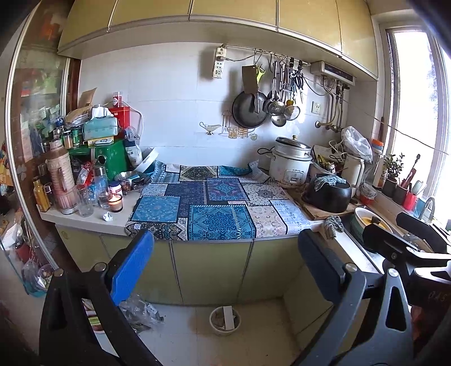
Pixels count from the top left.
### Say the depth of the small crumpled white paper ball near (108,217).
22.2 inches

### Check which of the lit candle near (115,200) and the rice cooker near (290,163) is farther from the camera.
the rice cooker

### Check which of the grey rag near (334,225) and the small round bin near (225,320) is farther from the camera.
the small round bin

### What's the distance between the blue patchwork cloth near (214,208) and the black pot near (330,193)?
21.2 inches

